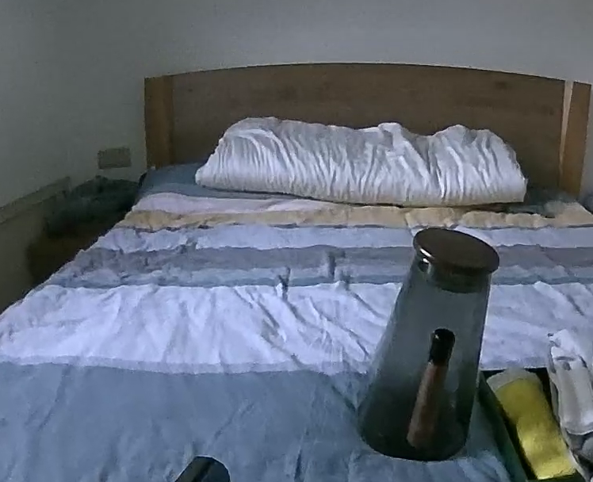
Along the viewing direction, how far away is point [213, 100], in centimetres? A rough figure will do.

Approx. 192 centimetres

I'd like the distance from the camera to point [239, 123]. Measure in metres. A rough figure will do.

Approx. 1.78 metres

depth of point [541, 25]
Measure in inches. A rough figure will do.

Approx. 69 inches

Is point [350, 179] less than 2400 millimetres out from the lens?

Yes

